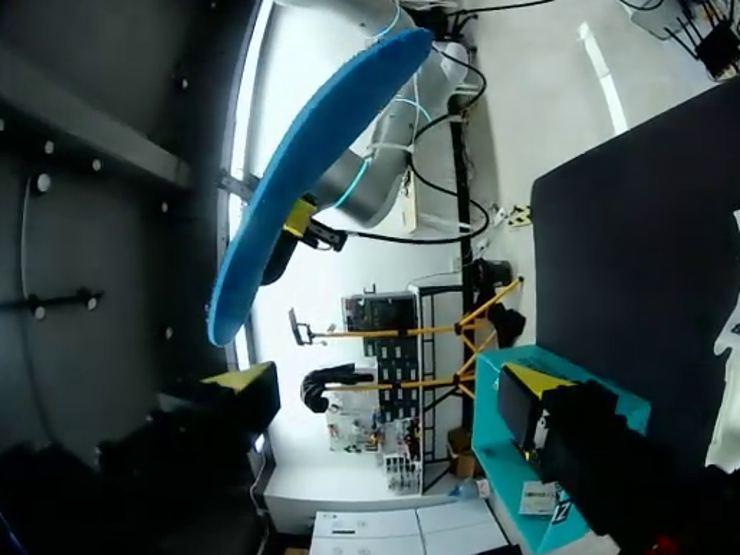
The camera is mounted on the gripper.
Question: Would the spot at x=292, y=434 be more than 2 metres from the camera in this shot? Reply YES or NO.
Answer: YES

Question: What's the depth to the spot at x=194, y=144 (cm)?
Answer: approximately 277.7 centimetres

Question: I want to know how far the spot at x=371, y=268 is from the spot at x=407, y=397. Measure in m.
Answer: approximately 1.369 metres

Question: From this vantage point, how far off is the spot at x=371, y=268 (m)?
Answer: approximately 3.157 metres

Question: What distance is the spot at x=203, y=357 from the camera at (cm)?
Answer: approximately 296.7 centimetres

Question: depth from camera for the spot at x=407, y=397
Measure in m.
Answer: approximately 2.758 metres

